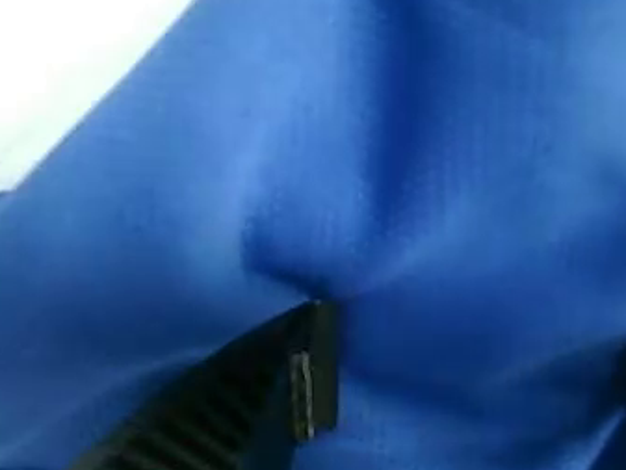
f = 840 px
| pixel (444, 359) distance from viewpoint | 11 centimeters |
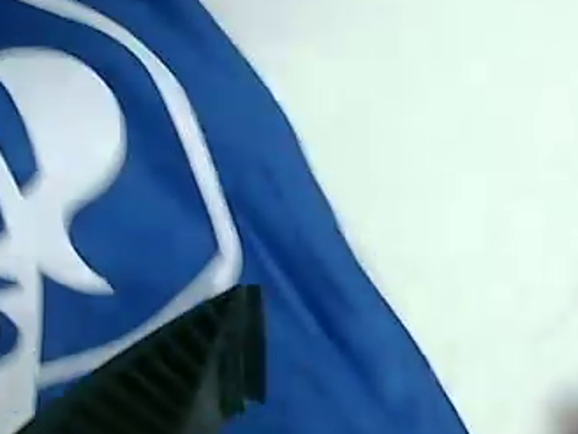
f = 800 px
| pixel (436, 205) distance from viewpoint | 23 centimeters |
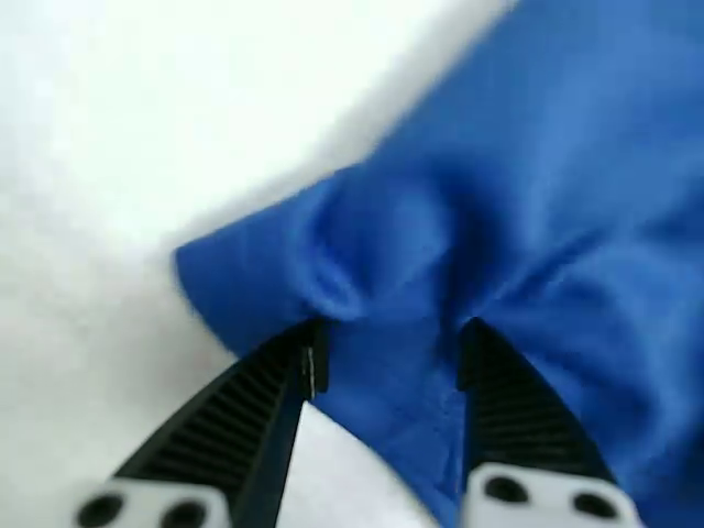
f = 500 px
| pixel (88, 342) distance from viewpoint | 13 centimeters |
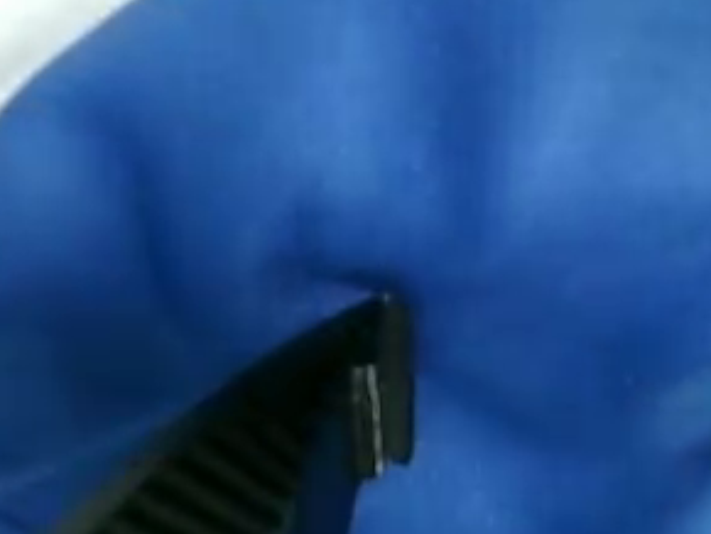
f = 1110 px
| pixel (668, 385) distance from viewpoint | 12 centimeters |
